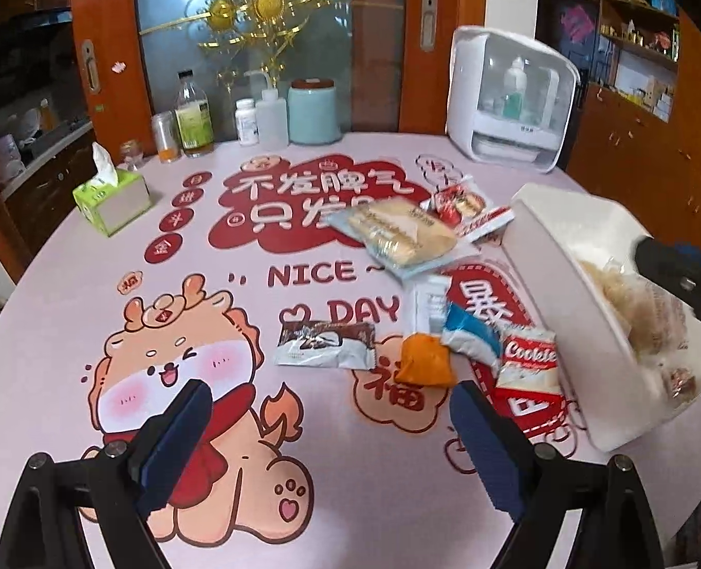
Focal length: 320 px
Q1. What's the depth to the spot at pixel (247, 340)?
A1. 26.9 centimetres

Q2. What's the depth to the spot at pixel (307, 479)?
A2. 18.8 centimetres

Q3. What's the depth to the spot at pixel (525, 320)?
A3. 30.0 centimetres

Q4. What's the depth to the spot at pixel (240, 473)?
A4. 18.6 centimetres

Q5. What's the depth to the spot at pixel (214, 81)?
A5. 56.6 centimetres

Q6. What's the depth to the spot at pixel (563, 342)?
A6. 25.8 centimetres

